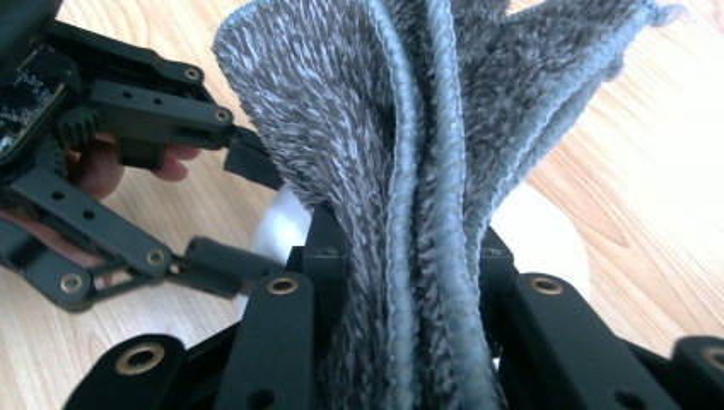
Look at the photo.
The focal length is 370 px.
| the bunched grey cloth at (x=427, y=154) observed depth | 8 cm |
| closest between the surface at (x=526, y=251) and the surface at (x=52, y=46) | the surface at (x=52, y=46) |
| nearer of the surface at (x=180, y=31) and the surface at (x=236, y=43) | the surface at (x=236, y=43) |
| how much farther the surface at (x=21, y=38) is than the surface at (x=376, y=156) | 3 cm |
| the surface at (x=105, y=234) range from camera | 11 cm |
